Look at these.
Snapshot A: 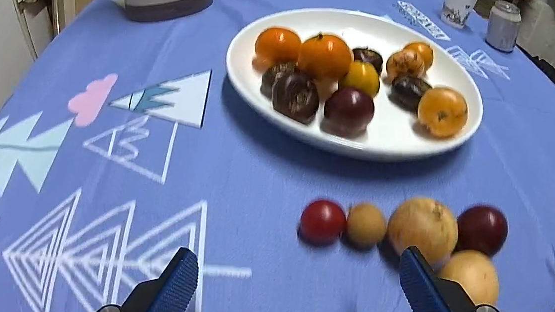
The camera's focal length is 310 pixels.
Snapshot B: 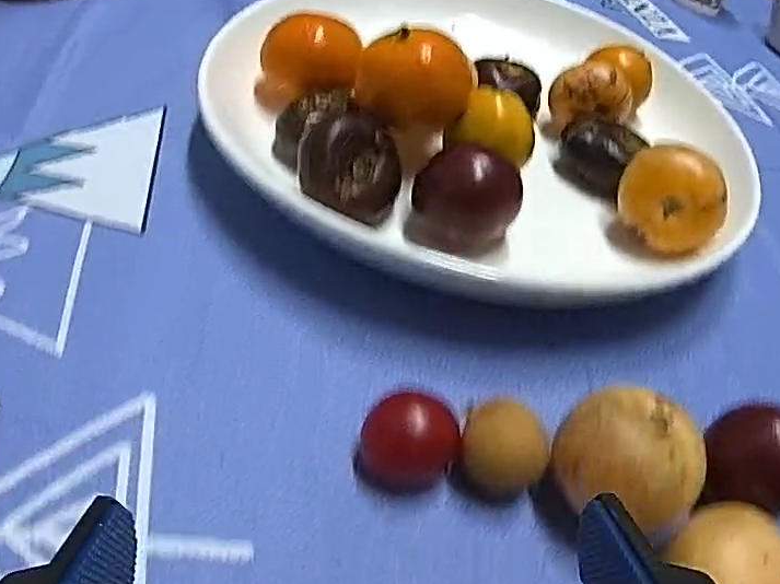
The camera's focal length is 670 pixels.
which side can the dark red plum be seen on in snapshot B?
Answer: right
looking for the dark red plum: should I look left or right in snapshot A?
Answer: right
